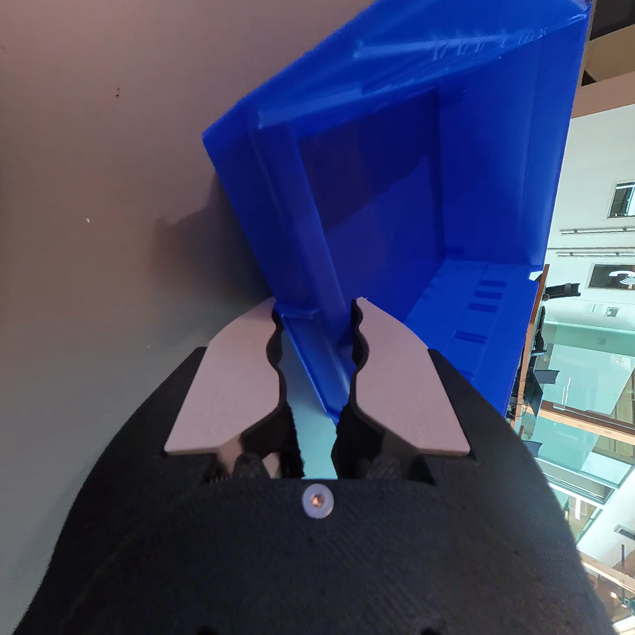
The scene depth at point (561, 72) is 20.7 cm.
With point (30, 196) set to zero depth, point (558, 277) sits at 410.2 cm.
Of point (49, 504) and point (552, 336), the camera is closer to point (49, 504).
As the crow flies, point (30, 196) to point (571, 275) is 565.2 cm.
Point (374, 110) has a depth from the camera of 18.4 cm.
